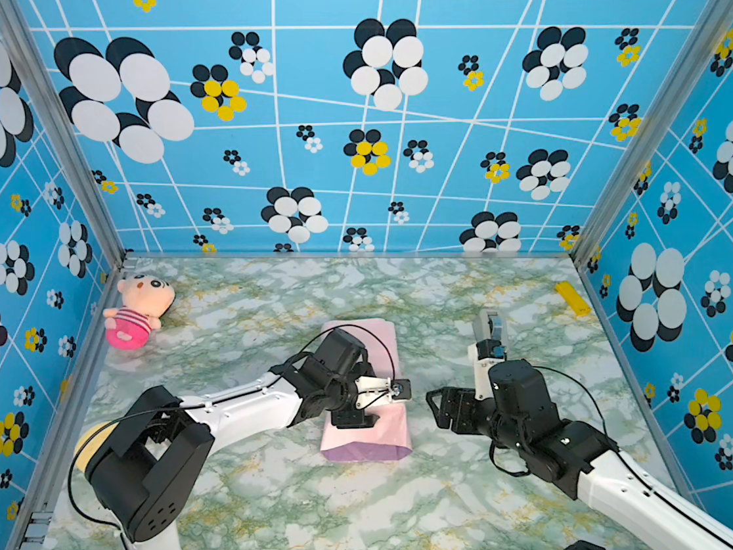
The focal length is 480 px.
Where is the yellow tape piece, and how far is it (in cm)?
(577, 303), 111.6 cm
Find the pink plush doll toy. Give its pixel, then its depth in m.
(144, 299), 1.056 m
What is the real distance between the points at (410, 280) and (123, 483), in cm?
85.3
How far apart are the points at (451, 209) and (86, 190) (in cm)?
84.6
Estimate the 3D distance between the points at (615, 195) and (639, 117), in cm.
17.3
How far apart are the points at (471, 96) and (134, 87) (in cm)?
65.9
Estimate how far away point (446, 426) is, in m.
0.753
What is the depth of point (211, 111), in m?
0.978
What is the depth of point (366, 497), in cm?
85.5
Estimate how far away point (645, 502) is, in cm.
50.2
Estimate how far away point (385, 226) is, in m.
1.212
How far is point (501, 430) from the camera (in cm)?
67.3
